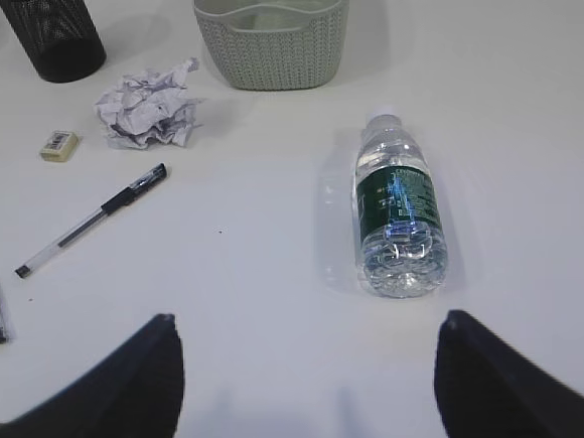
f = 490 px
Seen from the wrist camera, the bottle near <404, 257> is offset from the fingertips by 0.070 metres to the right.
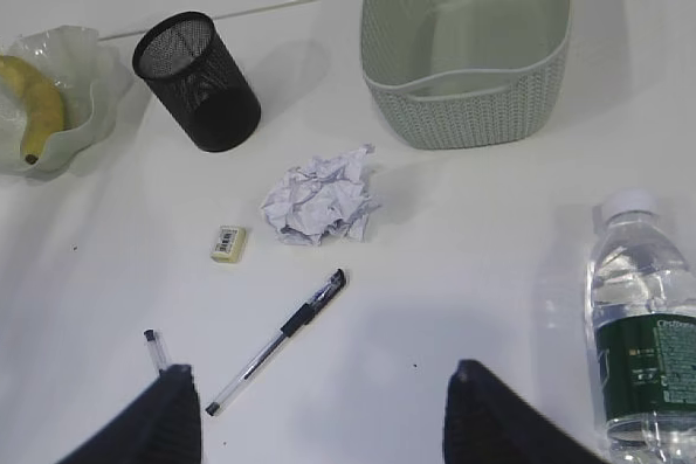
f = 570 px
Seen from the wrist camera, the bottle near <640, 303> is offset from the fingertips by 0.187 metres to the right.
